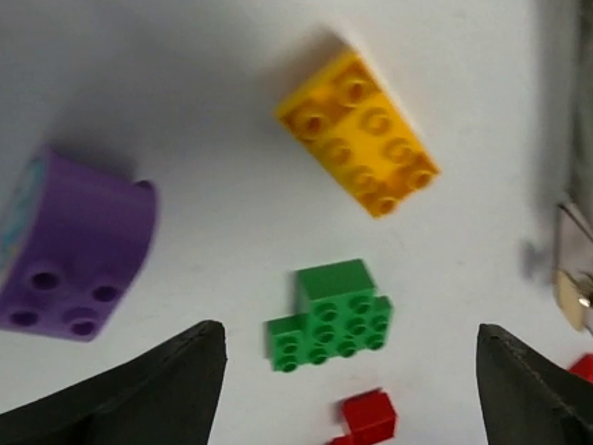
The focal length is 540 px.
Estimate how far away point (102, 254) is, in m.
0.15
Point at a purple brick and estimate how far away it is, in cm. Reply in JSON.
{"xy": [68, 250], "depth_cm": 14.5}
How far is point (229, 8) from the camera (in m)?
0.15
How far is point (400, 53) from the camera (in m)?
0.18
